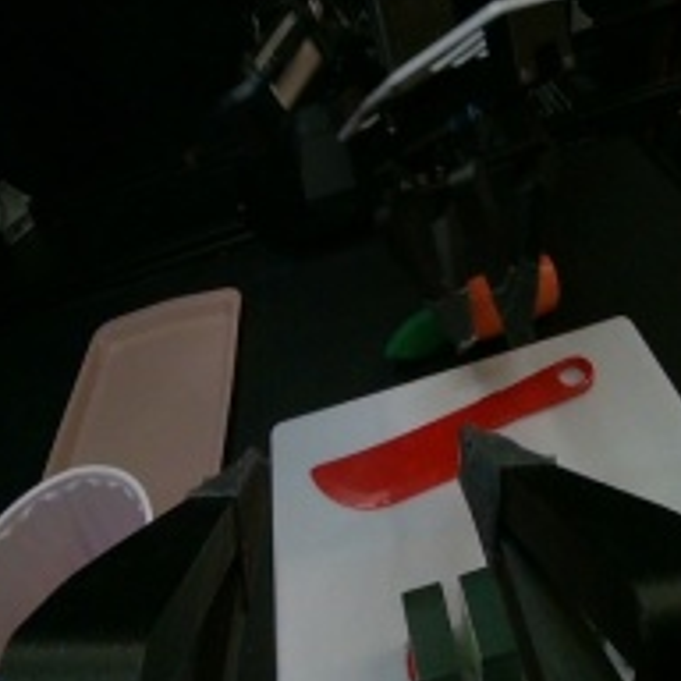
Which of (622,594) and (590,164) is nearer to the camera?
(622,594)

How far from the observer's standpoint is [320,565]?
0.305 metres

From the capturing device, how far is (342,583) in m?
0.296

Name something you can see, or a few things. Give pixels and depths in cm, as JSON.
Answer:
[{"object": "red knife", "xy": [430, 448], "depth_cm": 33.4}]

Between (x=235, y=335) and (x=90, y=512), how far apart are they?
19.7 cm

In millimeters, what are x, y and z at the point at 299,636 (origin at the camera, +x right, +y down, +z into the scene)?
(-21, 117, 282)

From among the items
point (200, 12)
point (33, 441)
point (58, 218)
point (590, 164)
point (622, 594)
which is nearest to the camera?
point (622, 594)

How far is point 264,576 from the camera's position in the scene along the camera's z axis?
12.28 inches

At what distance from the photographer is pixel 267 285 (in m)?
0.484

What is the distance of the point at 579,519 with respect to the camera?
0.090 m

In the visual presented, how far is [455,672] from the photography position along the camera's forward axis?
0.736 ft

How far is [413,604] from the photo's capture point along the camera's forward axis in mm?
246

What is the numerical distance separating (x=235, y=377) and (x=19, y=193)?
42.5cm

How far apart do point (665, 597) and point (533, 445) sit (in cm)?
26.1

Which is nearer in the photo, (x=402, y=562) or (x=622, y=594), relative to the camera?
(x=622, y=594)

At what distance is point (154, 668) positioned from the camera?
72 millimetres

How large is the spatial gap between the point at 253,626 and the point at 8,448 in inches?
10.20

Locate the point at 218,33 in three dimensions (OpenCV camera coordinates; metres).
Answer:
(-0.133, -0.250, 0.608)
